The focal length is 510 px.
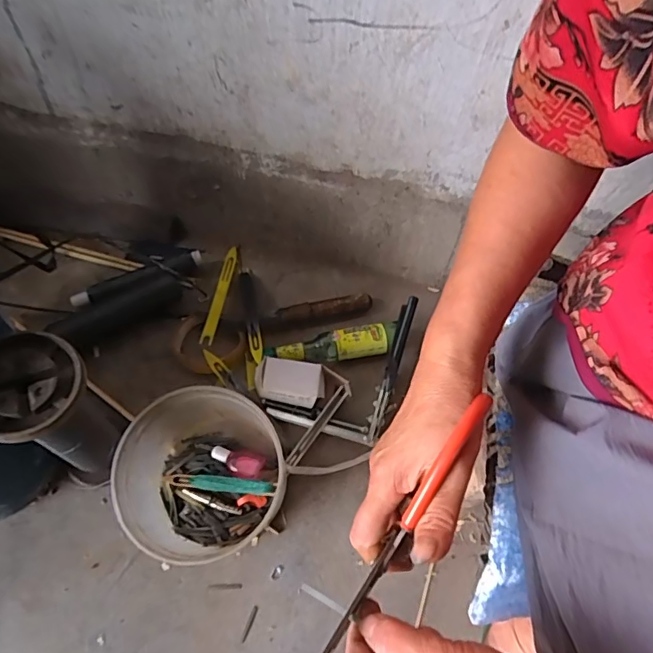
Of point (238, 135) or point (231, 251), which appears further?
point (231, 251)

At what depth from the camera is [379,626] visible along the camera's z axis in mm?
261

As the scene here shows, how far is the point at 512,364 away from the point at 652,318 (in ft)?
0.45

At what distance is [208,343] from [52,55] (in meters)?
0.37

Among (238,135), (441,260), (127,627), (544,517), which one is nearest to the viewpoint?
(544,517)

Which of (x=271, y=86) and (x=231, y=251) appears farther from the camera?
(x=231, y=251)

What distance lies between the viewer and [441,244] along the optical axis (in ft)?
2.22

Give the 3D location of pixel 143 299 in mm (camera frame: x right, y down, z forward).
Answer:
(-235, -34, 659)

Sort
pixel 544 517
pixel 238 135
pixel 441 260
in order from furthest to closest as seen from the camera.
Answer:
pixel 441 260 → pixel 238 135 → pixel 544 517

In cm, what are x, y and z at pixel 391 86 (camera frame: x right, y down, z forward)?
(6.7, -24.5, 52.5)

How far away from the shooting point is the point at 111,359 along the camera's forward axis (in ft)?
2.12

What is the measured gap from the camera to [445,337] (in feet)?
1.05

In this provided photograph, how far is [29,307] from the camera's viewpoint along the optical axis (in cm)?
67.7

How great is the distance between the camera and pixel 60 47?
0.57 metres

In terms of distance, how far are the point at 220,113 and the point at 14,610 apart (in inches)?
23.01

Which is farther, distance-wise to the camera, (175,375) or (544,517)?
(175,375)

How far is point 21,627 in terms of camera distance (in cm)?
51.5

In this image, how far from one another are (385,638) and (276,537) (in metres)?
0.33

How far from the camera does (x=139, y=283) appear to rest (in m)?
0.67

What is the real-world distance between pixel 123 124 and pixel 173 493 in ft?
1.49

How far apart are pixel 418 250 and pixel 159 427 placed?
39.8 centimetres

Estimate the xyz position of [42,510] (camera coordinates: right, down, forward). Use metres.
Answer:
(-0.319, 0.207, 0.568)

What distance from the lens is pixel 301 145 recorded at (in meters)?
0.61
